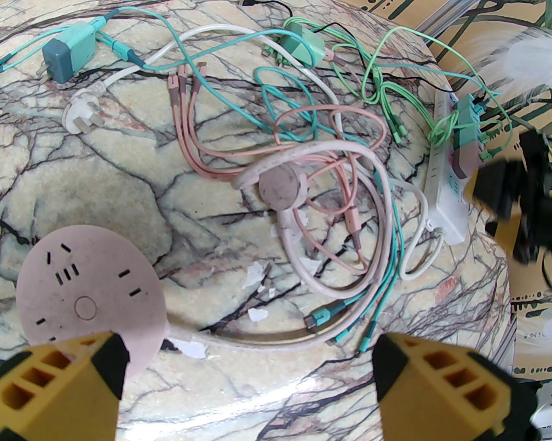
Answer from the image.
With x counting up from the image's left edge, would assigning the strip near (444, 194)'s x to the green adapter near (304, 42) by mistake give an x that is too large or too small?
too large
Does a rightward nudge carry the white plug near (80, 118) toward the centre or away from the centre of the image?
toward the centre
Suppose the green adapter near (304, 42) and the white plug near (80, 118) switched positions. On which side of the green adapter near (304, 42) would the white plug near (80, 118) then be, right or left?
right
Suppose the round pink socket near (90, 297) and a cup placed at the exact middle of the image trade positions. Which way does the cup travel, right or left?
left
A box must be placed so both the loose teal charger near (69, 54) and the strip near (444, 194) are to its right in the image. Which one should it sit just beside, the loose teal charger near (69, 54) or the strip near (444, 194)?
the loose teal charger
From the camera's view, is it false that the round pink socket near (90, 297) is to the right of the gripper?
yes
